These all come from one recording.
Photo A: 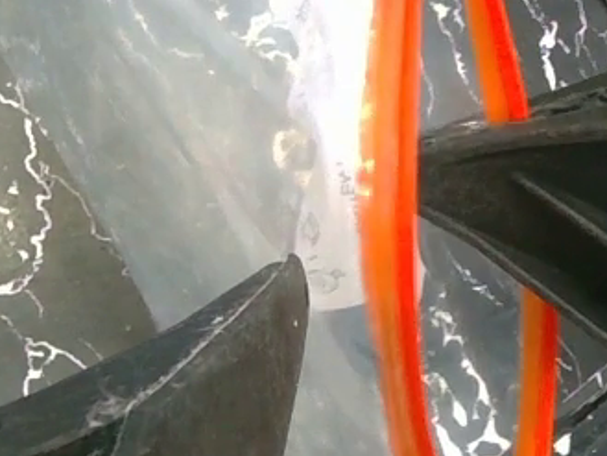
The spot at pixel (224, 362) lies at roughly 109 mm from the camera.
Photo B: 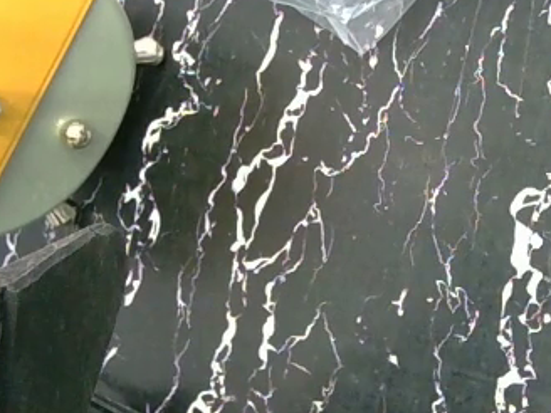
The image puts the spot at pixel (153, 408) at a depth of 554 mm.
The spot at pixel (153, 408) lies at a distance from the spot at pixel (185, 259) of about 109 mm.
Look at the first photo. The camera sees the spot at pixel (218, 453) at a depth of 108 mm.
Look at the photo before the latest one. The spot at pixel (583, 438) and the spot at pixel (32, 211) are 327 mm apart.
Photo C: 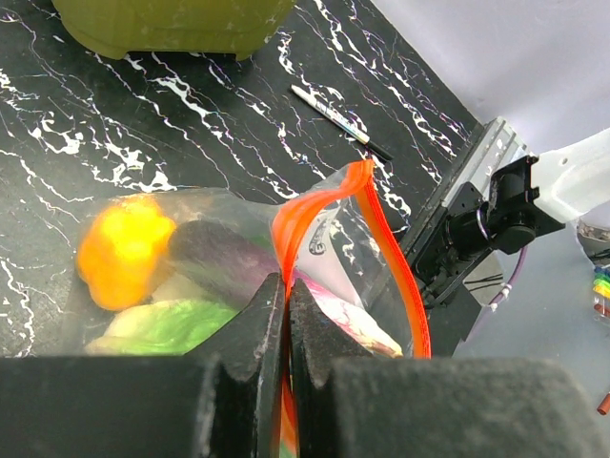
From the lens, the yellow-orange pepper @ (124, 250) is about 276 mm away.
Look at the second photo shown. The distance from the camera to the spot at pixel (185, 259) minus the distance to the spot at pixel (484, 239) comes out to 142 mm.
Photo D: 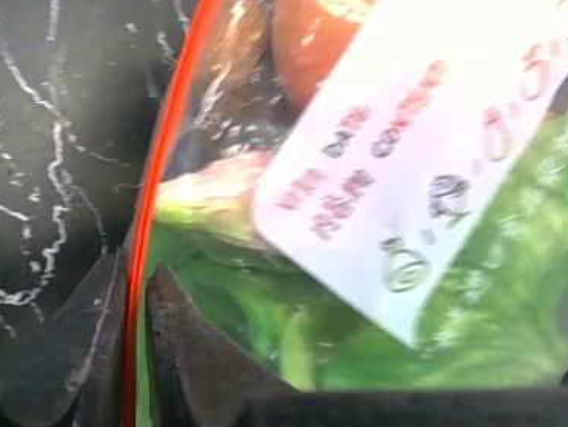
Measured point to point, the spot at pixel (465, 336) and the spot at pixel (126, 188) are 152 mm apart.
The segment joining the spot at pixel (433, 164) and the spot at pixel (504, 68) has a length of 28 mm.
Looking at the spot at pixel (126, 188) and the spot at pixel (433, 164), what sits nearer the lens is the spot at pixel (433, 164).
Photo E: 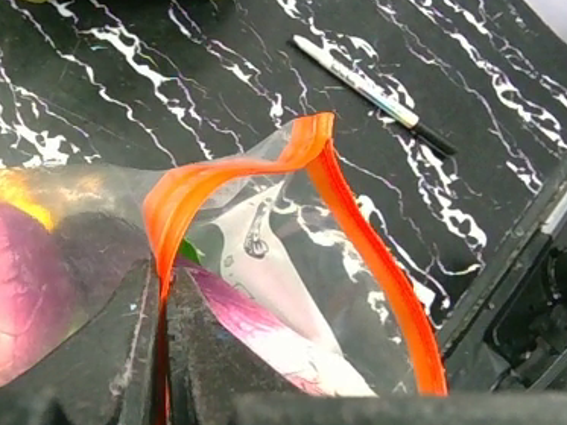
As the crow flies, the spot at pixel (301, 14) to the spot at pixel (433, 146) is 154 mm.
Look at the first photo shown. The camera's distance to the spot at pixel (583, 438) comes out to 468 mm.
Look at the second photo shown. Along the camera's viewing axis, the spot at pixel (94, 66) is 556 mm out.
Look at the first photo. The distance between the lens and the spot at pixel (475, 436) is 441 mm.
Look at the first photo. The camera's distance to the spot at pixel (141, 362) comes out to 103 mm.
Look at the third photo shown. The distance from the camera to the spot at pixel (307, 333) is 90 mm.
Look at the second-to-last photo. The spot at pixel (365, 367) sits 180 mm from the camera.
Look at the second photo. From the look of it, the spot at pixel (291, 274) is 500 mm from the camera.
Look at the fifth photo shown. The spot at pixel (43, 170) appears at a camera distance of 394 mm.
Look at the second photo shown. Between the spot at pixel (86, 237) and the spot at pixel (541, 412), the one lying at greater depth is the spot at pixel (541, 412).
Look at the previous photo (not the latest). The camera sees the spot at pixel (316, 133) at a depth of 154 mm.
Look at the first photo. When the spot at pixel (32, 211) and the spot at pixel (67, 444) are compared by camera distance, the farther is the spot at pixel (32, 211).
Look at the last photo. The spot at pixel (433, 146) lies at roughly 566 mm from the camera.
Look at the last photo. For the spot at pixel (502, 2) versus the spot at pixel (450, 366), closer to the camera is the spot at pixel (450, 366).
